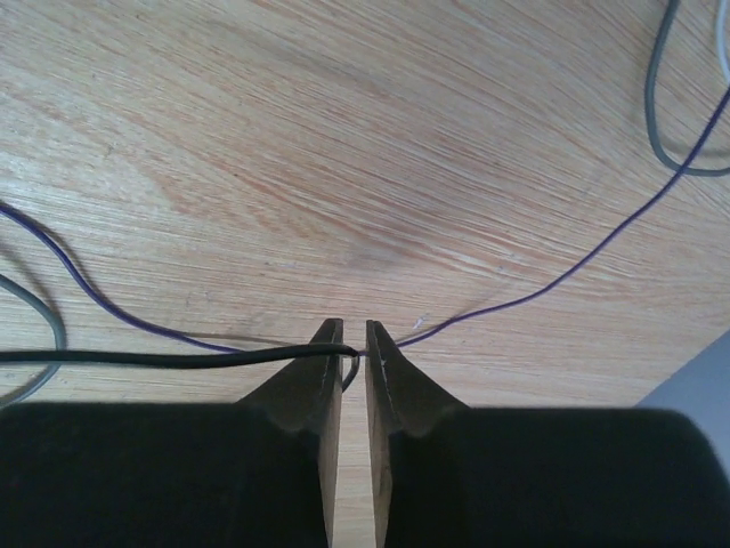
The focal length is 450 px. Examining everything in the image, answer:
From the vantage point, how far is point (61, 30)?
0.092 meters

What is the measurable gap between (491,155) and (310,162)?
5.9cm

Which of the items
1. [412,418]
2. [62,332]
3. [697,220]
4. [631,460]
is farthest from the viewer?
[697,220]

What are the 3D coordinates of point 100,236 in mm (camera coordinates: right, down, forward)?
(-75, -11, 125)

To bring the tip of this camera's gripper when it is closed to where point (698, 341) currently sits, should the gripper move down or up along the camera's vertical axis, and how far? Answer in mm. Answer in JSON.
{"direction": "down", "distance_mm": 24}

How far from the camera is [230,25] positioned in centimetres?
10.0

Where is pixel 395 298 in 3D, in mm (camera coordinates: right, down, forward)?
(11, 9, 178)

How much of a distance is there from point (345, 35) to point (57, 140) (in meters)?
0.073

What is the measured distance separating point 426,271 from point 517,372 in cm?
11.1

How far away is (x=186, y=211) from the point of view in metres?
0.128

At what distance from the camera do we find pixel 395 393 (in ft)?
0.287

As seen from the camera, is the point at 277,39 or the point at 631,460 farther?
the point at 277,39

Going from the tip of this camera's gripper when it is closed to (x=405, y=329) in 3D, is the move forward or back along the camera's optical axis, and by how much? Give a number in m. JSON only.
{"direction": "forward", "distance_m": 0.044}

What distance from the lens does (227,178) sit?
125 mm

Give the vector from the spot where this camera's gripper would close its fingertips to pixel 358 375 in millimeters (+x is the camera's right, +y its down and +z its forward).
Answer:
(2, 27, 58)

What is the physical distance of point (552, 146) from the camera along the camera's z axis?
0.149 meters

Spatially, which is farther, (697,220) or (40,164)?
(697,220)

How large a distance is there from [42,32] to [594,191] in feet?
0.565

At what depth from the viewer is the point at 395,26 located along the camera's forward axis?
110 mm

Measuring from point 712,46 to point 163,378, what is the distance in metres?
0.219

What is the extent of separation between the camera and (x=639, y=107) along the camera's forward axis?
0.485 ft

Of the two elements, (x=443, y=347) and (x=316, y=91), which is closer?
(x=316, y=91)

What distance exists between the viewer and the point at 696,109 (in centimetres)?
15.5

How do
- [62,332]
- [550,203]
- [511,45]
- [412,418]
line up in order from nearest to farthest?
[412,418] < [511,45] < [62,332] < [550,203]

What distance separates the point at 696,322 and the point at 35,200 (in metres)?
0.327

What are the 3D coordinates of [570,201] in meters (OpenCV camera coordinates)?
(0.077, -0.028, 0.169)

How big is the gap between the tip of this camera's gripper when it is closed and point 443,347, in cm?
7.5
